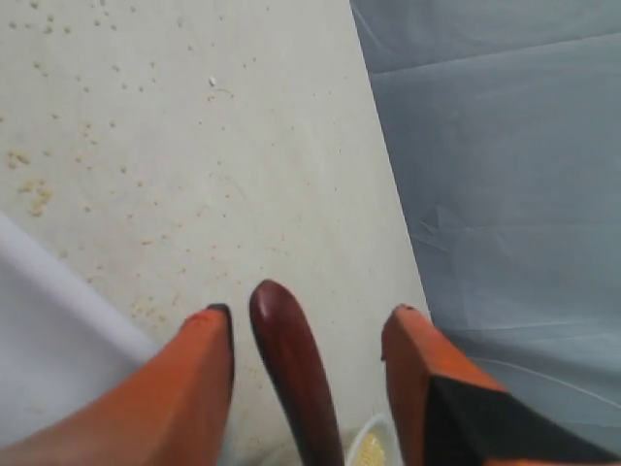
### Pixel <174, 66> or pixel <610, 309>: which one is farther away from the camera?
pixel <610, 309>

### Estimate the true distance between the spot at <292, 360> and the table at <195, 146>. Answer in millimeters. A rough figure will do.
98 mm

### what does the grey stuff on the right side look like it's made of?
it looks like creased fabric or thin plastic sheeting.

### Tell me if the spot at <292, 360> is nearer to the camera than 160 mm. Return a boolean.
true

### How much depth separates pixel <405, 336> from pixel <176, 58>? Answer in millimeters. A rough figure will do.
58 mm

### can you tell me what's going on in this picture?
two blurry orange gripper fingers are on either side of a dark reddish rod-like object, over a pale surface scattered with brown specks, with creased grey material off to the right.

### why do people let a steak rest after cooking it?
resting helps the meat hold onto its juices when you cut it.

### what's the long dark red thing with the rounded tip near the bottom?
it looks like a smooth, dark reddish-brown handle or stick, but i can't tell for sure what it belongs to.

